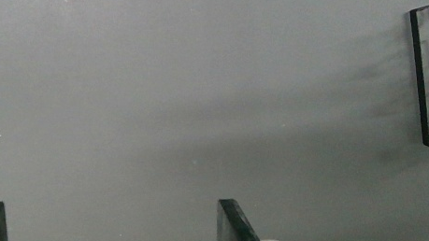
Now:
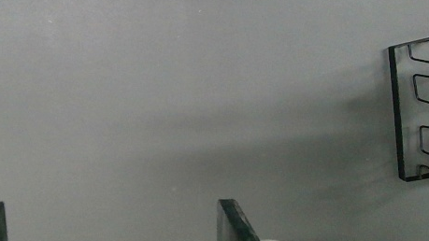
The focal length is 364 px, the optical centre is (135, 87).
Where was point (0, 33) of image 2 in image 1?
[17, 14]
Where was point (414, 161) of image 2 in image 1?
out of view
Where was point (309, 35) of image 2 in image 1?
[327, 3]
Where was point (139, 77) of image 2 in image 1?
[156, 52]
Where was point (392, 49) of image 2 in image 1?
[413, 12]
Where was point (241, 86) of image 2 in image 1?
[259, 57]
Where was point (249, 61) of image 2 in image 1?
[266, 31]
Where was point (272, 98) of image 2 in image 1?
[291, 68]
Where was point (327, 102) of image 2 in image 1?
[347, 69]
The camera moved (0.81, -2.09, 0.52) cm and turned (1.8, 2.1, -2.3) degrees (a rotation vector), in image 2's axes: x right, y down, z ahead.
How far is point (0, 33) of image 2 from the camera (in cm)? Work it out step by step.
In image 1: (17, 14)
Lens distortion: small
With the camera's turn undone = (17, 14) rotated by (-1.8, -2.1, 2.3) degrees = (6, 20)
Parallax in y = 20 − 33 = -13 px
Pixels from centre = 20 − 87 = -67 px
Depth = (focal length × move down − pixels from centre × move ahead) ÷ parallax = (364 × (-2.09) − (-67) × 0.52) ÷ (-13) = (-760.76 − (-34.84)) ÷ (-13) = -725.92 ÷ (-13) = 55.8 cm
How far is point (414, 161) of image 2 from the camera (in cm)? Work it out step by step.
In image 1: out of view, so can't triangulate
Depth ≈ 58.9 cm
